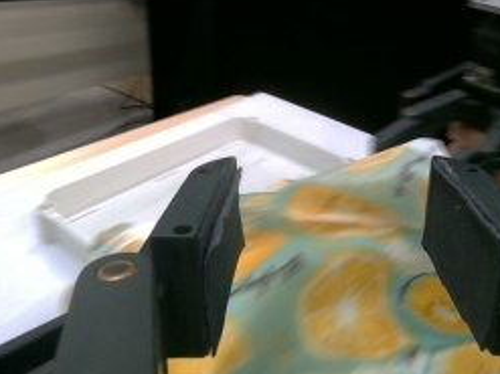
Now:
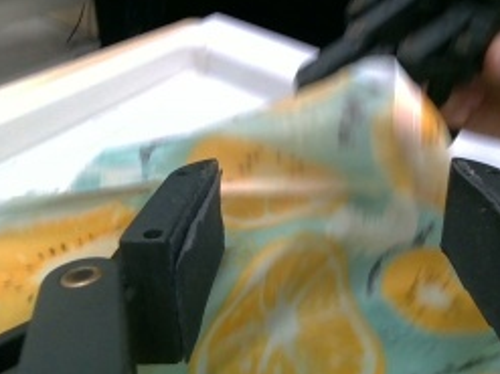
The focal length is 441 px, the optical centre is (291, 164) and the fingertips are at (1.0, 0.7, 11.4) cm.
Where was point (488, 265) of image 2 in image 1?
[463, 262]
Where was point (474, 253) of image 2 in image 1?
[451, 250]
